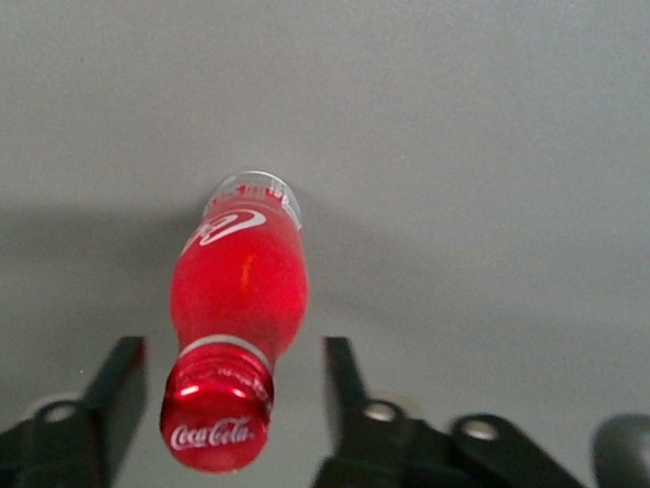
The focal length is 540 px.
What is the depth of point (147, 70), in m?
0.292
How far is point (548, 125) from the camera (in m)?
0.295
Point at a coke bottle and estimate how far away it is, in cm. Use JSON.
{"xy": [232, 311], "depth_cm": 15.9}
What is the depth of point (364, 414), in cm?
10.4
